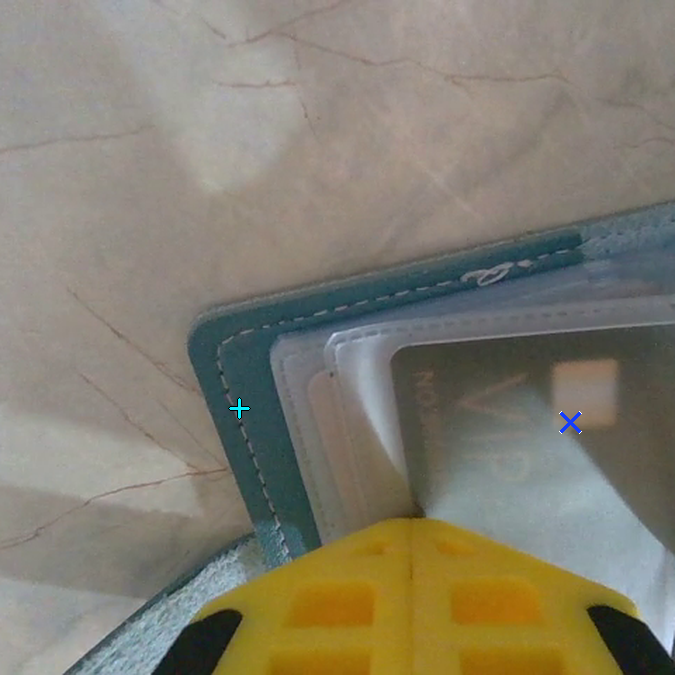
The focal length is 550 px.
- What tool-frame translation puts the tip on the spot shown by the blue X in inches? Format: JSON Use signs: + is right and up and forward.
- {"right_in": 0.9, "up_in": 1.0, "forward_in": 0.0}
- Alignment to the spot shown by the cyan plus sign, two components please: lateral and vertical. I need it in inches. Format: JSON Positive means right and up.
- {"right_in": -1.0, "up_in": 1.1}
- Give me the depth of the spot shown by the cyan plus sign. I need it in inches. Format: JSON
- {"estimate_in": 3.2}
